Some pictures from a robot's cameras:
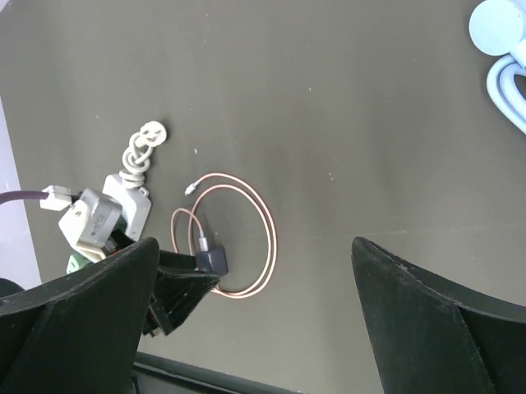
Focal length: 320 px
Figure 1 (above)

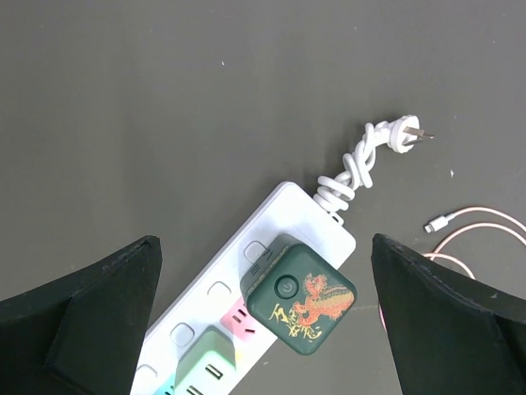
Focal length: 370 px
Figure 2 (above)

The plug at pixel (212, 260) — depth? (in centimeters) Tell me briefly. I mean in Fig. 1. Depth: 38.4 cm.
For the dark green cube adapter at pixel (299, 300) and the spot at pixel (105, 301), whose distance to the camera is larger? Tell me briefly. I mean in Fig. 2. The dark green cube adapter at pixel (299, 300).
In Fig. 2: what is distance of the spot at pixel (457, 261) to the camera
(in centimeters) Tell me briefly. Estimated at 32.7 cm.
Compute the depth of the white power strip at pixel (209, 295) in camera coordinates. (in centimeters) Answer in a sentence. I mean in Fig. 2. The camera is 27.7 cm from the white power strip at pixel (209, 295).
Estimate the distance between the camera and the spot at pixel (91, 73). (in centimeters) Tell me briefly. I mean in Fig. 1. 51.5 cm, roughly.
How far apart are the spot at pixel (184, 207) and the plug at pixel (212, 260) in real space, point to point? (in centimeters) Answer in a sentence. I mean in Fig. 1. I'd say 9.0 cm.
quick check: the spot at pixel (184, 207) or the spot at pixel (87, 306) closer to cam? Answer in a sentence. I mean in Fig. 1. That would be the spot at pixel (87, 306).
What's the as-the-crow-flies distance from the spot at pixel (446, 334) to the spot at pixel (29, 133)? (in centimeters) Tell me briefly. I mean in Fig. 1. Close to 83.2 cm.
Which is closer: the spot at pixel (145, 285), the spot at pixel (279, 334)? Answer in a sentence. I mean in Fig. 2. That would be the spot at pixel (145, 285).
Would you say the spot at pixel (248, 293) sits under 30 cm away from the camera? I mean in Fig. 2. yes
